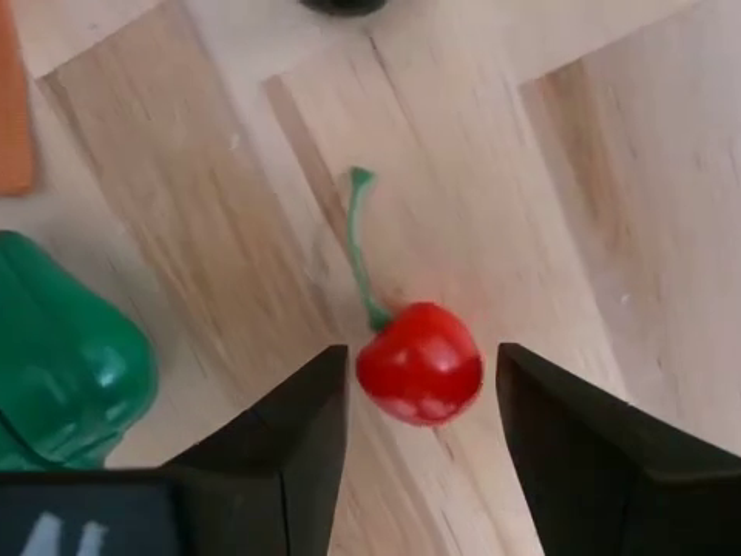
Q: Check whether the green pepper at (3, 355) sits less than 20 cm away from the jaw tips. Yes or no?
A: Yes.
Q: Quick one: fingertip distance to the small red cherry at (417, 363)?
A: 6 mm.
